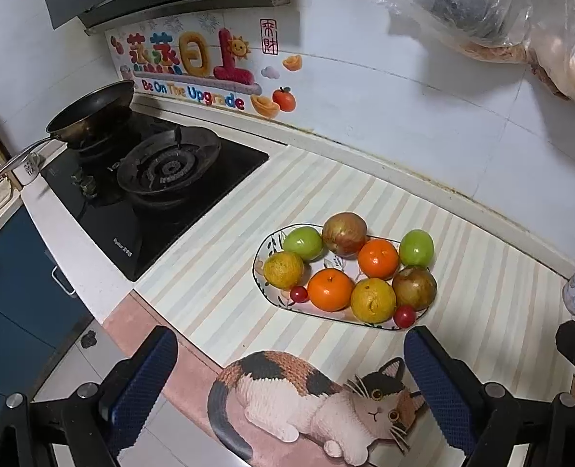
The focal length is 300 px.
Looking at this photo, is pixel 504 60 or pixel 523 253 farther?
pixel 523 253

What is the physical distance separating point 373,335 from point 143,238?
0.443m

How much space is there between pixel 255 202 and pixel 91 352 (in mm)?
1209

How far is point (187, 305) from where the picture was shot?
43.7 centimetres

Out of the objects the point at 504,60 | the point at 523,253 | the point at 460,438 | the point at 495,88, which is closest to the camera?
the point at 460,438

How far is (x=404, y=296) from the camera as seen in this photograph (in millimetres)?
371

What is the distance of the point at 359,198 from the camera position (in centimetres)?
56.5

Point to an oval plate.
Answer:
(261,254)

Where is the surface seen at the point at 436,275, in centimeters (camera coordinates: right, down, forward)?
(25.0, 6.9, 44.9)

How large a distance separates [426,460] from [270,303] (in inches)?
12.95

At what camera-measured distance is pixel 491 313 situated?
0.396 m

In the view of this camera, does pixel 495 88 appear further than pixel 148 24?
No

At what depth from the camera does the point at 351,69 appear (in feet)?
1.538

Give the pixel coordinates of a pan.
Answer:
(95,110)

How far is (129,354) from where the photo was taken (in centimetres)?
38.4

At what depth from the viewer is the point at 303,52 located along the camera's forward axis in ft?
1.624

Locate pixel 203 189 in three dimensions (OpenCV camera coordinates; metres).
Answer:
(-0.174, -0.092, 0.596)

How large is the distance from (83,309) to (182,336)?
1116 mm

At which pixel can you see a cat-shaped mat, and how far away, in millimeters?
[311,398], 344 millimeters

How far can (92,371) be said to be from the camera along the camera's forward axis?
1050 mm
